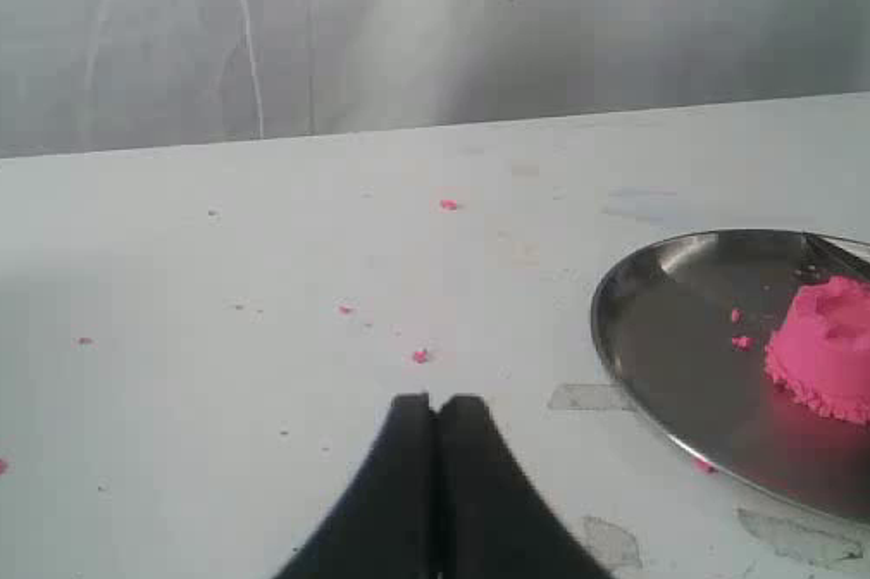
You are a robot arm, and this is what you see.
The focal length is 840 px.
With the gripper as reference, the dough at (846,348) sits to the right.
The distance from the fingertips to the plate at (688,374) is 0.325 meters.
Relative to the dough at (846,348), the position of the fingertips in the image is lower.
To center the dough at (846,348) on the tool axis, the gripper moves 0.193 meters to the right and 0.119 meters down.
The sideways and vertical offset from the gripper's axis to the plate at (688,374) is 0.126 meters to the right and 0.141 meters down.
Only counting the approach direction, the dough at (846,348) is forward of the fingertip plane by 0.252 meters.
